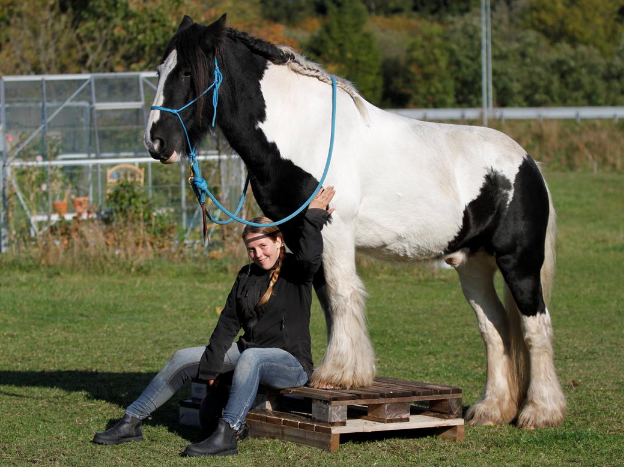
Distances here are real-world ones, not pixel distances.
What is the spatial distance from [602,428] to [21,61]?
81.9 feet

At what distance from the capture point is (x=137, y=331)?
9625 mm

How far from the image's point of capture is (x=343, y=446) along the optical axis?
5.34 m

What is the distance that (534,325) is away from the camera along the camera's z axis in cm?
600

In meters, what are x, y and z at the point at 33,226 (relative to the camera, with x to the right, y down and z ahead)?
(-4.51, -0.11, 14.29)

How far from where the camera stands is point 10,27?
2764 centimetres

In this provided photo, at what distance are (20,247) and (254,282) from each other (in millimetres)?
9494

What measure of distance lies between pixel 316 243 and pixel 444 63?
147 ft

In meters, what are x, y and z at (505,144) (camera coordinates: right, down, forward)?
(1.33, -0.61, 6.03)

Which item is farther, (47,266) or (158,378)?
(47,266)

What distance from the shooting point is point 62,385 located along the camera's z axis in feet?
23.3

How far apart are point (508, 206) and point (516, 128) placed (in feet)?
91.4

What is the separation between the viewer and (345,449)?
208 inches

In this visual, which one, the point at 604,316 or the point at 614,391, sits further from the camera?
the point at 604,316

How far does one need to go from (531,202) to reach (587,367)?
2642mm

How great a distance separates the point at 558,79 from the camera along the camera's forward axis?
47615mm

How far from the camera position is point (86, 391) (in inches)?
273

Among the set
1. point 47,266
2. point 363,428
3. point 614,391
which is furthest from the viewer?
point 47,266

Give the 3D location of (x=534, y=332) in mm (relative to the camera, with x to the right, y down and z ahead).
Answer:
(1524, 678, 6012)

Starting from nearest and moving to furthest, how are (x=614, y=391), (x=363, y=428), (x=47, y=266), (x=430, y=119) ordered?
(x=363, y=428) < (x=614, y=391) < (x=47, y=266) < (x=430, y=119)

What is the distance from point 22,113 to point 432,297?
28.0 ft

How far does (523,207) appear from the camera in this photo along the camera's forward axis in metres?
5.91

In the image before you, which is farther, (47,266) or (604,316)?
(47,266)
